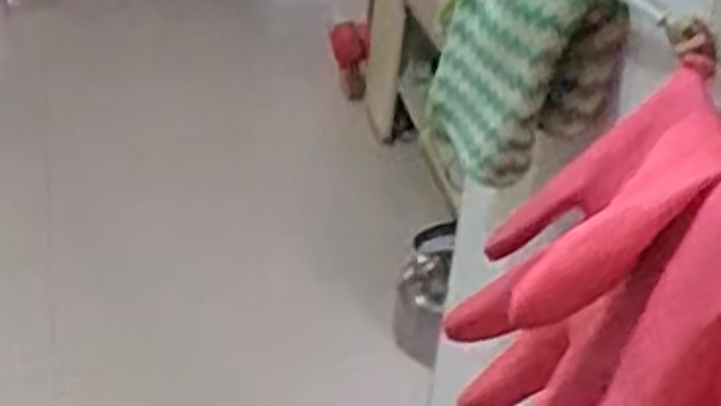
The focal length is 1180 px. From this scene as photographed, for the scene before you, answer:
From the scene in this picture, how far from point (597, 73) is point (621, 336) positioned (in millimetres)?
164

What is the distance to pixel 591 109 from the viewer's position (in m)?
0.609

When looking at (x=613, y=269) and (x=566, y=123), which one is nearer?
(x=613, y=269)

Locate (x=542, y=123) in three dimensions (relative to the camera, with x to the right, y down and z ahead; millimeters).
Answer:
(97, -42, 632)

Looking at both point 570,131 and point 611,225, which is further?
point 570,131

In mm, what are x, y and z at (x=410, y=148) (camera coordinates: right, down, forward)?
(110, -118, 2587)

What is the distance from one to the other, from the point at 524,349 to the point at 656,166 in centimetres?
9.9

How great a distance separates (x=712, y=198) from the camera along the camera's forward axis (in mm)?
464

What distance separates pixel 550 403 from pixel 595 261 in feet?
0.252

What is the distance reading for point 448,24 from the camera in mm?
689

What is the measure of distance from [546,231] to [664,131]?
84 mm

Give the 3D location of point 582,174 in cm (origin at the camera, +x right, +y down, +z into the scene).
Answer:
(10.2, -1.3, 54.6)

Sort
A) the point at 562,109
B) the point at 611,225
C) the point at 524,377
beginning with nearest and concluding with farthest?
the point at 611,225
the point at 524,377
the point at 562,109

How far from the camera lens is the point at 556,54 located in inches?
23.81

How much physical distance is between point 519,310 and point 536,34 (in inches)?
6.66

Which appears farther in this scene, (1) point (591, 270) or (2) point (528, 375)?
(2) point (528, 375)

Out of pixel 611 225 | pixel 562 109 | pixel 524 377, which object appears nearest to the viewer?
pixel 611 225

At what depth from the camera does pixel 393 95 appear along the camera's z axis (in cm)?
244.5

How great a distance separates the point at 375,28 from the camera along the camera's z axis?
7.828 feet

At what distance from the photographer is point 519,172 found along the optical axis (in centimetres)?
65.2

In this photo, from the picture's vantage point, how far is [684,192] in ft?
1.529

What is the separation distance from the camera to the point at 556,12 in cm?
59.7

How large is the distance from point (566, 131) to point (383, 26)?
5.727 ft
